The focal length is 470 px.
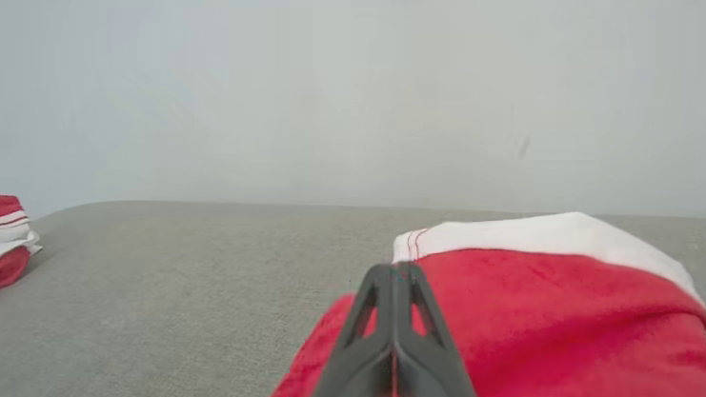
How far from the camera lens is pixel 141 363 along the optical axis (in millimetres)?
275

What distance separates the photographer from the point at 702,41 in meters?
0.39

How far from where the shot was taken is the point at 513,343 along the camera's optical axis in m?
0.15

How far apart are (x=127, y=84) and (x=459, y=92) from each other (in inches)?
18.84

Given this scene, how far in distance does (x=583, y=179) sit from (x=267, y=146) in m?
0.40

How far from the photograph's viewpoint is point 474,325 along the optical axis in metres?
0.16

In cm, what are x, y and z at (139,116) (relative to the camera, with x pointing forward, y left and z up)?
(73.4, 30.5, 11.5)

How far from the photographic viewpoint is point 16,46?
78.9 cm

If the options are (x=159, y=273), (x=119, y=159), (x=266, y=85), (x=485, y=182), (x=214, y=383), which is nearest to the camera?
(x=214, y=383)

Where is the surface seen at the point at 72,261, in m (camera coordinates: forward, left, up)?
(0.449, 0.254, -0.058)

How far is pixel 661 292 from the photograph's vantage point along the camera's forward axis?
0.15m

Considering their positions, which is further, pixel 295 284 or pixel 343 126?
pixel 343 126

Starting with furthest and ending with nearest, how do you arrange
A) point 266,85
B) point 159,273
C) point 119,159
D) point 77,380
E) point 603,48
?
point 119,159
point 266,85
point 603,48
point 159,273
point 77,380

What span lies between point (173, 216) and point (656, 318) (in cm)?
46.2

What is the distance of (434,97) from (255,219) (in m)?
0.23

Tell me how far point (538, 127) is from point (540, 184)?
0.207 ft

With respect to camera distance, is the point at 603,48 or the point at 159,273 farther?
the point at 603,48

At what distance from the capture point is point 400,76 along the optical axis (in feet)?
1.74

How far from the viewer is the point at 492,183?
1.729 feet

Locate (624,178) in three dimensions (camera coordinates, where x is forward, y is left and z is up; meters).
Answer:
(0.458, -0.279, 0.023)

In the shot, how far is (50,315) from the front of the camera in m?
0.36

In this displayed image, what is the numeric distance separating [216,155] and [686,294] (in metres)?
0.63

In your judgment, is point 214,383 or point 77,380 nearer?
point 214,383
